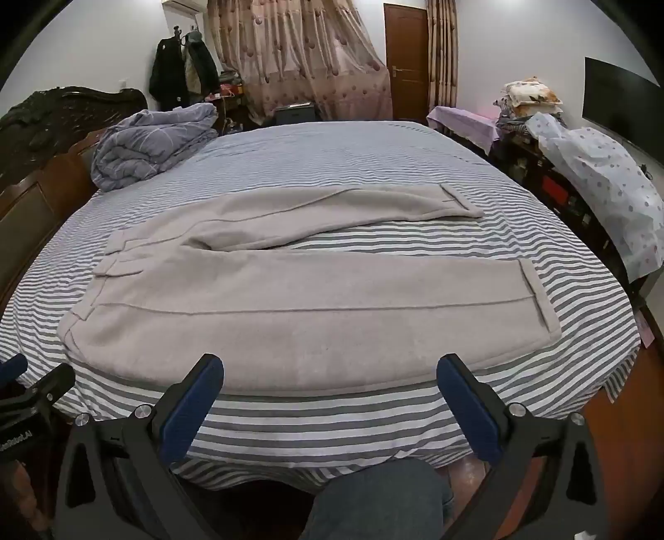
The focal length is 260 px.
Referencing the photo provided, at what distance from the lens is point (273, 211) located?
1.537ft

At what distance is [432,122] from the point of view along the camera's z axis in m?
2.469

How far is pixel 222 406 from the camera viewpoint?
0.239 m

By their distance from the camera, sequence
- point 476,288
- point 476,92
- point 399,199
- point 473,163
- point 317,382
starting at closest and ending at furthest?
point 317,382, point 476,288, point 399,199, point 473,163, point 476,92

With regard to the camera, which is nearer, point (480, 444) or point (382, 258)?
point (480, 444)

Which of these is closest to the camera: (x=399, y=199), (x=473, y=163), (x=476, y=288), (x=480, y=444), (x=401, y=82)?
(x=480, y=444)

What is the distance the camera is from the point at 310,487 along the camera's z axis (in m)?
0.218

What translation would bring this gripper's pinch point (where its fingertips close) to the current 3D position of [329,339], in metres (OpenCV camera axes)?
(-0.002, 0.026, 0.148)

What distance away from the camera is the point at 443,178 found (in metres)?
0.610

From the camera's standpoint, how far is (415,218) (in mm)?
440

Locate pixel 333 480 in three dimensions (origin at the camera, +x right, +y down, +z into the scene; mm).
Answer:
(4, 201, 203)

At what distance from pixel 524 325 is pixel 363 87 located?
3.493 m

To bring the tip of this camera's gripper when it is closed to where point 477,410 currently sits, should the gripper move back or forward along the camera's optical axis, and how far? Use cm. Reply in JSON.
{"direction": "back", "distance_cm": 6.0}

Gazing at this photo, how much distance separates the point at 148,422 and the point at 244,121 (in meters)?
3.681

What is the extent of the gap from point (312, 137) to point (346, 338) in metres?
0.983

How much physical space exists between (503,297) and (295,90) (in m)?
3.461

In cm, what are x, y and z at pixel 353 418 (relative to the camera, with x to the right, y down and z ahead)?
(2.3, 13.7, 23.3)

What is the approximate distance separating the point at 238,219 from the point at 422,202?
356 millimetres

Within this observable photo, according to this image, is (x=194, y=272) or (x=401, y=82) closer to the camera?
(x=194, y=272)

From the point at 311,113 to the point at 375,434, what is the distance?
336.2 cm

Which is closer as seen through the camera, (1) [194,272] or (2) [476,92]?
(1) [194,272]

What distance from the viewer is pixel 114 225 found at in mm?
552

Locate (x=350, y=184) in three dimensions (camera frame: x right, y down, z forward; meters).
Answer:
(0.047, -0.235, 0.575)

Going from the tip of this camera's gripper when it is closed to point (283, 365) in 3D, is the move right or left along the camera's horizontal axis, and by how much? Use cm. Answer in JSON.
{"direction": "left", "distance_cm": 5.1}

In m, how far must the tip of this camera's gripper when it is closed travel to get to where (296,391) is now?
0.143

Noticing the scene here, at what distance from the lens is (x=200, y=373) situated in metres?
0.088

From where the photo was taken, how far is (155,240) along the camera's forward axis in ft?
1.405
